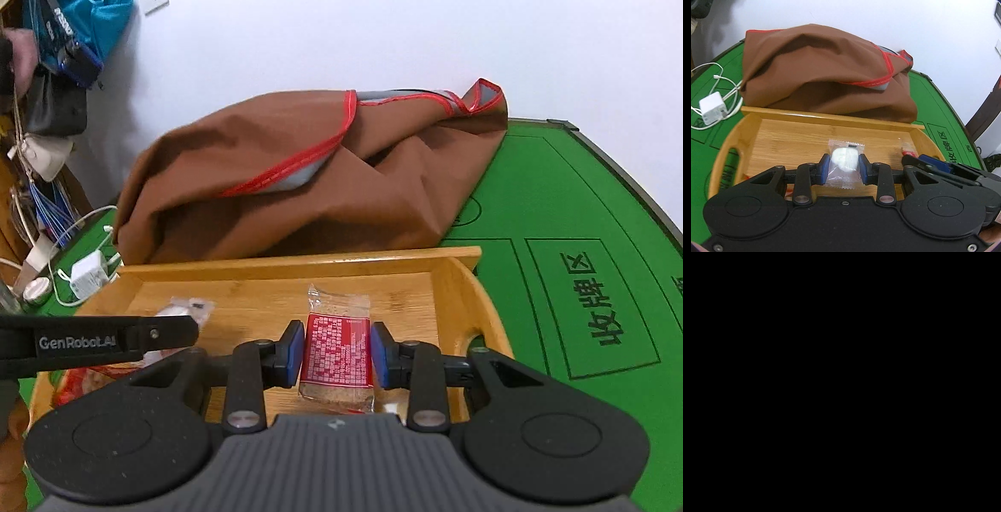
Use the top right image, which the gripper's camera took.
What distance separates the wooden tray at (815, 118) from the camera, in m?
The depth is 0.238 metres.
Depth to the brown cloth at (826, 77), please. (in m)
Roughly 0.193 metres from the viewpoint.
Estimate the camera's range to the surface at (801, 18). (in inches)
19.4 inches.
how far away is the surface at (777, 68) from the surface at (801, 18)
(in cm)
~48.6 centimetres
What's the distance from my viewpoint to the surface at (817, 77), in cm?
Estimated at 18.6 centimetres.
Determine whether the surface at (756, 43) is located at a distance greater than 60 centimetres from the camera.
No.
